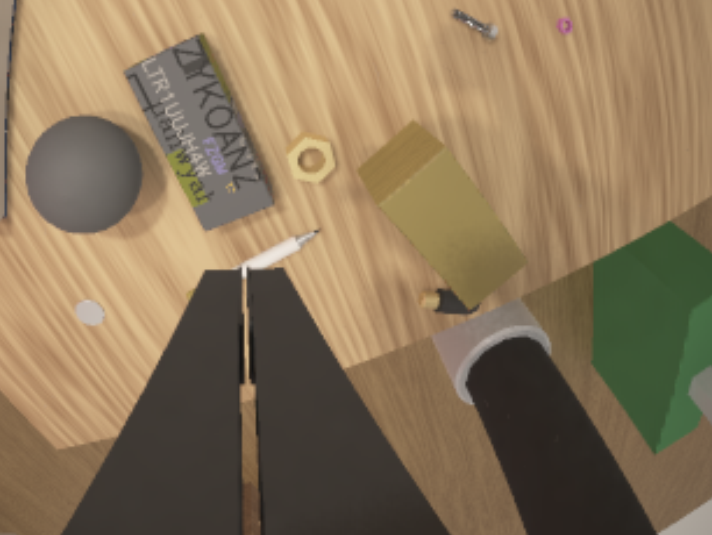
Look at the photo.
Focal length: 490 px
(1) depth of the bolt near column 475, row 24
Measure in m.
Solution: About 0.260 m.
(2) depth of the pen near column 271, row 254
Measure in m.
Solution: About 0.311 m.
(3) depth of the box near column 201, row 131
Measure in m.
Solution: About 0.240 m.
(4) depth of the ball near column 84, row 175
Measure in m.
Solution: About 0.206 m.
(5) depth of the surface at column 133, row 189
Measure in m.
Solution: About 0.233 m.
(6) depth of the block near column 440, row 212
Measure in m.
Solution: About 0.264 m.
